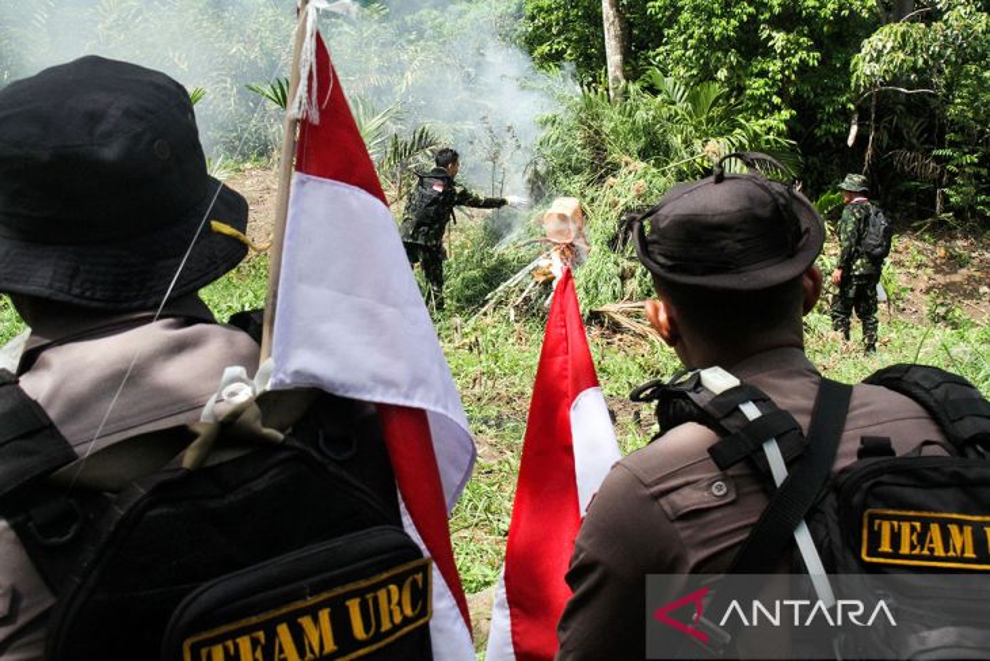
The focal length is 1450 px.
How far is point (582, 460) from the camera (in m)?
2.383
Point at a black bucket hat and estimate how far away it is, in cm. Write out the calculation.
Position in the image: (730, 231)
Endpoints: (634, 239), (823, 224)
Size in pixels = sqrt((823 - 634)**2 + (239 - 224)**2) = 190 px
Physical size ~ 23.0 cm
Distance from the camera = focal length * physical size / size in pixels = 1450 * 23.0 / 190 = 175.5 cm
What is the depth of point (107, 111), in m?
1.544
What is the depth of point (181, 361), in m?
1.565
